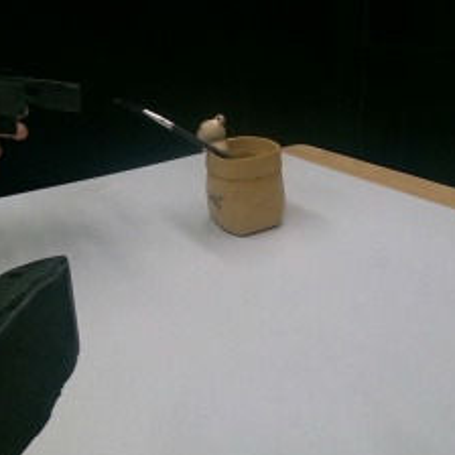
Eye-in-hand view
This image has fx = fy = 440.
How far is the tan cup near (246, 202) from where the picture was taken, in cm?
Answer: 40.9 centimeters.
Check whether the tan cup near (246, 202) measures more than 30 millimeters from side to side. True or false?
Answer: True.
